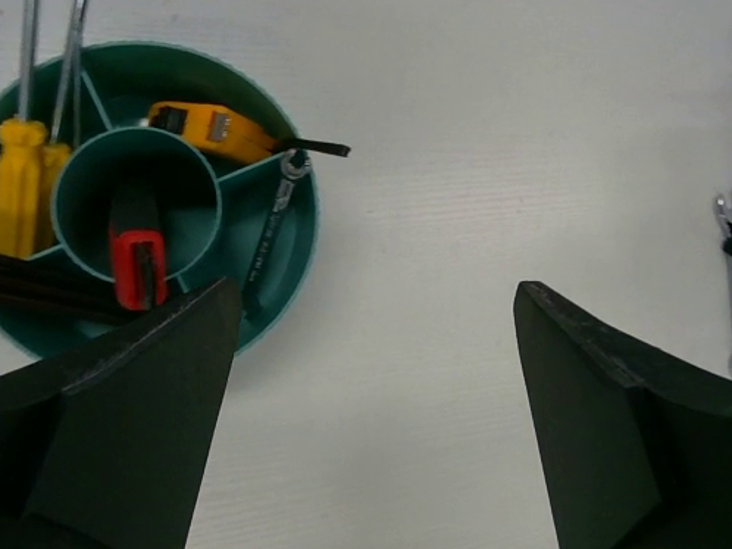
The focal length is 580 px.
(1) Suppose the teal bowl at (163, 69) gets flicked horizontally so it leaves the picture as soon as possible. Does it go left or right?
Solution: left
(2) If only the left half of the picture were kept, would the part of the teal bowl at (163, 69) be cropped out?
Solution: no
